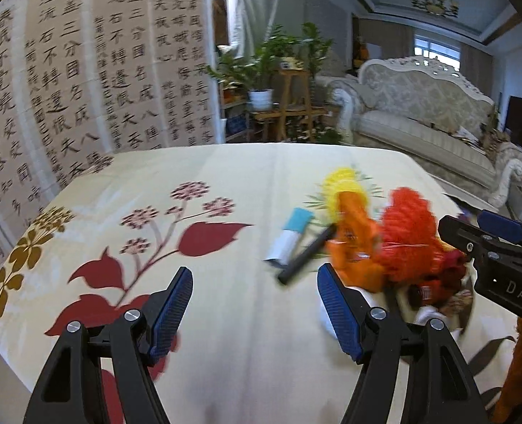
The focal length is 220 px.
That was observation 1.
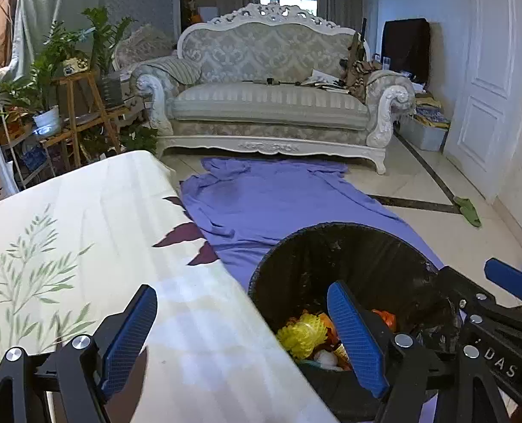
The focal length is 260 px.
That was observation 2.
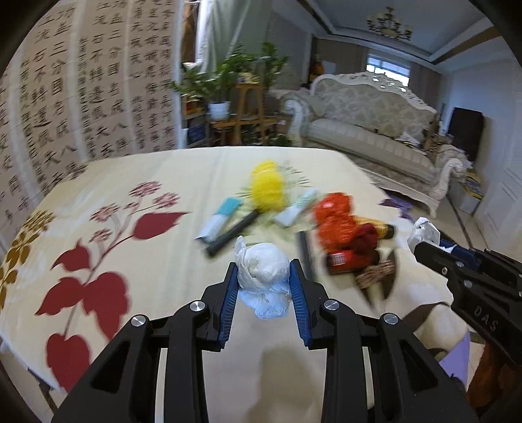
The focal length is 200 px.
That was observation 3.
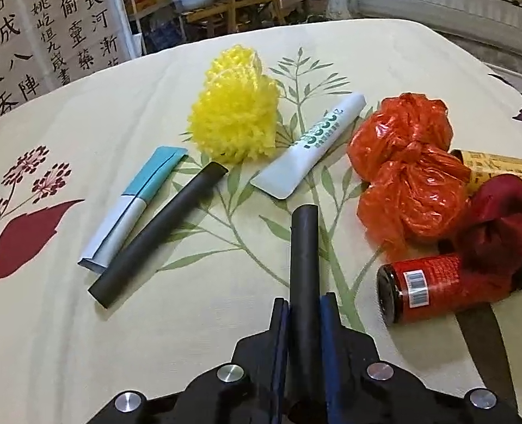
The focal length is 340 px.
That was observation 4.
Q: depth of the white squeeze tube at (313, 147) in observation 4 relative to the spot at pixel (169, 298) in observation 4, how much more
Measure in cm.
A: 4.0
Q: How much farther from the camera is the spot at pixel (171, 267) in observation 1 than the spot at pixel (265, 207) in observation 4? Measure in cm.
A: 3.7
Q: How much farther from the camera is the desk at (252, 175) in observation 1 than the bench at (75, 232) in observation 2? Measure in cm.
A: 11.0
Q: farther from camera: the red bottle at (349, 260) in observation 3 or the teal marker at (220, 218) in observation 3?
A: teal marker
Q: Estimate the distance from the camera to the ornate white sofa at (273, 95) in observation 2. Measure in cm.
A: 150.9
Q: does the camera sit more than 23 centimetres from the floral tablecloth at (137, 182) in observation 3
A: Yes.
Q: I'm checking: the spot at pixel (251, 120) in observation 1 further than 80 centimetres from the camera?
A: Yes.
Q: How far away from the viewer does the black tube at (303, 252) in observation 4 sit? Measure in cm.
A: 13.6
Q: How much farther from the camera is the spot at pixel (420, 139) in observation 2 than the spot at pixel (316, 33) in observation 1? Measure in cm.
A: 112.2
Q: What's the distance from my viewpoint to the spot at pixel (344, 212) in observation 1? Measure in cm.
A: 18.5
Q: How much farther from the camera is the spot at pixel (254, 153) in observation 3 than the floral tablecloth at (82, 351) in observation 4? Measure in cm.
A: 32.1
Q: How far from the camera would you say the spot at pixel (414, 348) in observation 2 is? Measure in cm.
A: 6.5
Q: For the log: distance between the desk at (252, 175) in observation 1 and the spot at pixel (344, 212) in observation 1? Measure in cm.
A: 20.1
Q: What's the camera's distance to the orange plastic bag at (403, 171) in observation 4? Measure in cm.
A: 13.2
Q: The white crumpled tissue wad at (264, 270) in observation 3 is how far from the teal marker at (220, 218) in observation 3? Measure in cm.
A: 14.9
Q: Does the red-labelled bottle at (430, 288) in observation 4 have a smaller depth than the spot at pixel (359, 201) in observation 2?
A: Yes.
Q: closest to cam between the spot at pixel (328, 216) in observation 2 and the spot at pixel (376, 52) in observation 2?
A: spot at pixel (328, 216) in observation 2
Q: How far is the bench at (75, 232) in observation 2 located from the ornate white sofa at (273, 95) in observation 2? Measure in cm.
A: 149.3
